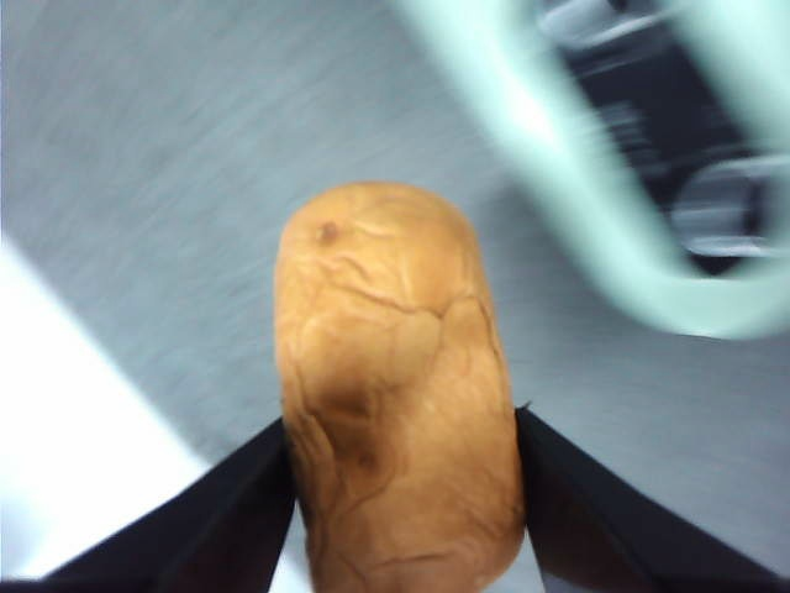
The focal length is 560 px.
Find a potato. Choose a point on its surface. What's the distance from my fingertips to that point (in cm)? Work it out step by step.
Where the fingertips would meet: at (409, 428), depth ≈ 12.3 cm
Potato: at (396, 397), depth ≈ 9.9 cm
Forward = object depth - fingertip depth = 9.9 - 12.3 = -2.4 cm
Right of the fingertips ≈ -0.2 cm
Down from the fingertips ≈ -1.1 cm
Total distance = √(forward² + right² + down²) = √((-2.4)² + (-0.2)² + (-1.1)²) = 2.6 cm
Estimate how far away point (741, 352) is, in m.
0.27
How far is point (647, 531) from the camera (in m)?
0.07
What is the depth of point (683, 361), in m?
0.27
